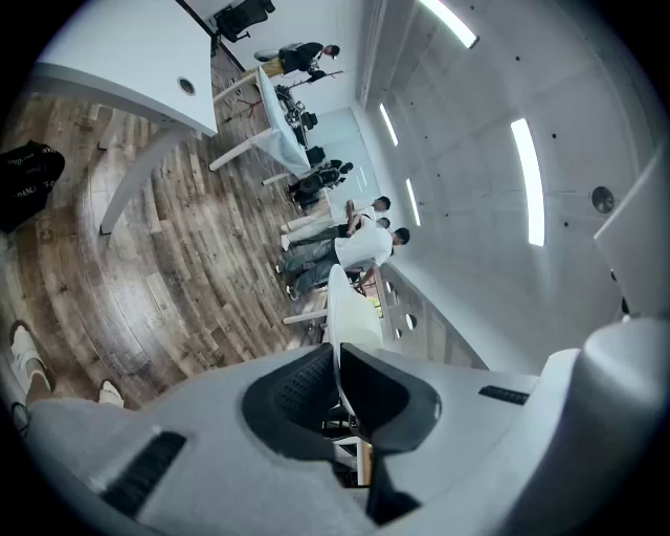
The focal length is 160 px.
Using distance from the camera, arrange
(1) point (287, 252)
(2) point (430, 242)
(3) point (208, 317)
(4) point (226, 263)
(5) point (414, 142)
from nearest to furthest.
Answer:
(3) point (208, 317)
(4) point (226, 263)
(1) point (287, 252)
(5) point (414, 142)
(2) point (430, 242)

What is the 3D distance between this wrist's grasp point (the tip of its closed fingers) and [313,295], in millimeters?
2934

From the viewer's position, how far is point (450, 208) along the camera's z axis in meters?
3.281

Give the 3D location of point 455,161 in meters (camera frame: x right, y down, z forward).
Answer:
(2.596, -2.282, 2.536)

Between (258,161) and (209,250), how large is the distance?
1.829 m

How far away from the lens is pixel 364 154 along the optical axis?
4014 millimetres

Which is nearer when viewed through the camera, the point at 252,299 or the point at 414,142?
the point at 252,299

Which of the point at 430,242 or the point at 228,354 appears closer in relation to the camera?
the point at 228,354

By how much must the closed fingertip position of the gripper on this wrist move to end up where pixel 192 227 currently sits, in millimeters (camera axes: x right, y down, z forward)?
(-982, -327, 738)

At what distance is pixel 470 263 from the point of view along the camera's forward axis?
10.332 feet

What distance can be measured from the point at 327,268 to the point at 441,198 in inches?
145.76

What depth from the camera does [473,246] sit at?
292.2 centimetres

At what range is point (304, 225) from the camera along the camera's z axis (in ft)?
7.457

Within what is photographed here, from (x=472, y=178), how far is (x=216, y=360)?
14.733 feet

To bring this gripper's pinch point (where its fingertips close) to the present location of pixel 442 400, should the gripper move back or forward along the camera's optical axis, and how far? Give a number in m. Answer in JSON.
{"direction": "back", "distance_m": 0.058}

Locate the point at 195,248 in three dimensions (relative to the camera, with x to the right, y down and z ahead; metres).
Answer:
(-0.932, -0.127, 0.853)

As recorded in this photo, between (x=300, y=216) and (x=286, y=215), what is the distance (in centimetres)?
98.8

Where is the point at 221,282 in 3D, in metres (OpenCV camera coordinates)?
(-0.840, 0.107, 1.025)

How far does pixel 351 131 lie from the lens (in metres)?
3.817

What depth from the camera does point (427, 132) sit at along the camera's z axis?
9.258 ft

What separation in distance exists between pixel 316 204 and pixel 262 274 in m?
3.145

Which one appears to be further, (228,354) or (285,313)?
(285,313)

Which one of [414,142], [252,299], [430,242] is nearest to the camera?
[252,299]

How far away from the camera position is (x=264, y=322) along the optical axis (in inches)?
54.50

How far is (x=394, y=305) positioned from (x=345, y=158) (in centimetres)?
486.6

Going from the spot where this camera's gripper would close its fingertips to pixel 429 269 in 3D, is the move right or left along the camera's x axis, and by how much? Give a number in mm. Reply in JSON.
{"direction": "right", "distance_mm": 2603}

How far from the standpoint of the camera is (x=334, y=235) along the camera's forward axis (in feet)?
7.947
